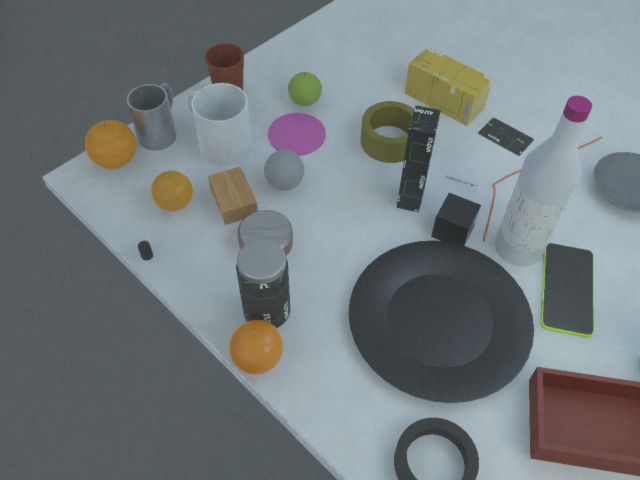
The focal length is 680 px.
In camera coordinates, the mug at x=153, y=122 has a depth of 112.9 cm.
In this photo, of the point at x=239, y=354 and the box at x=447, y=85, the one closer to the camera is the point at x=239, y=354.
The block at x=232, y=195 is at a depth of 108.2 cm.
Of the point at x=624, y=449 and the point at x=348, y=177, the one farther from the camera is the point at x=348, y=177.
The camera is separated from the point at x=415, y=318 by 98.7 cm.
